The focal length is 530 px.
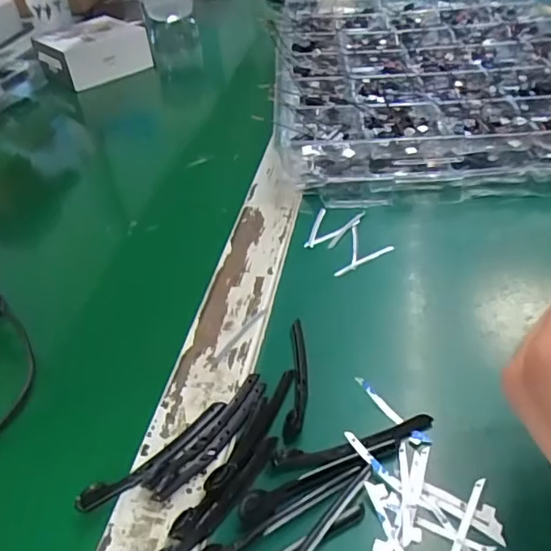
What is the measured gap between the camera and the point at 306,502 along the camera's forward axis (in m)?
0.213

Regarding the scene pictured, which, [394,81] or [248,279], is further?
[394,81]

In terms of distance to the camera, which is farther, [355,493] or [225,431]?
[225,431]

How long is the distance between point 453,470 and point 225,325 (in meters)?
0.137

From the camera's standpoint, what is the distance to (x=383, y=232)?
1.163ft

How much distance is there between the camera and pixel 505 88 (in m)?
0.461

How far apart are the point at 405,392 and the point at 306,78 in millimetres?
348

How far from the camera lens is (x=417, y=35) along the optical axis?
59.4 cm

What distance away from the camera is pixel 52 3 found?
82.2 centimetres

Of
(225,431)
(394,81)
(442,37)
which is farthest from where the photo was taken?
(442,37)

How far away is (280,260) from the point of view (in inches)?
13.26

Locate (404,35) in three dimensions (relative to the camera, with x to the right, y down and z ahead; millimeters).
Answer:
(142, -265, 591)

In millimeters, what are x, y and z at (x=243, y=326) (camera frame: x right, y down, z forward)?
(-18, 28, 296)

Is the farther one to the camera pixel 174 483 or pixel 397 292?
pixel 397 292

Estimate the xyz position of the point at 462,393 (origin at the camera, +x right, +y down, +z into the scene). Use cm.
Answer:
(8.7, 5.5, 25.0)

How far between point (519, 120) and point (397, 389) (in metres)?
0.266

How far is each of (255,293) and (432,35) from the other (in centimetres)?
42.9

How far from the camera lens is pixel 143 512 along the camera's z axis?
0.217m

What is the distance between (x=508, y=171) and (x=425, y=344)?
0.546 feet

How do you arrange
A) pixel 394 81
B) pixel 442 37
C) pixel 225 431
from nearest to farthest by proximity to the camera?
pixel 225 431
pixel 394 81
pixel 442 37

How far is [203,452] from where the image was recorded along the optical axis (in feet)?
0.771

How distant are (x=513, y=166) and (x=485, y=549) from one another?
10.38 inches

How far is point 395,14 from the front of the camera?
64.6 cm
